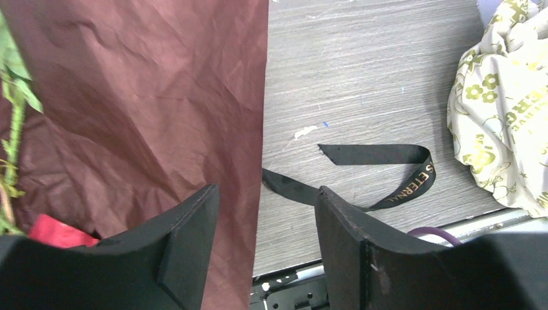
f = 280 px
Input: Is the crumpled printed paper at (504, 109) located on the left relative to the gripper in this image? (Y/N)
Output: N
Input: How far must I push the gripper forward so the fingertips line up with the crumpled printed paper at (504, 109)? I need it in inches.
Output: Roughly 5.3 in ahead of the tips.
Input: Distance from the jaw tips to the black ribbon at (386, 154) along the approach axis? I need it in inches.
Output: 5.6 in from the fingertips.
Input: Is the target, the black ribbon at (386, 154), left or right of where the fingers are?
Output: I'm going with right.
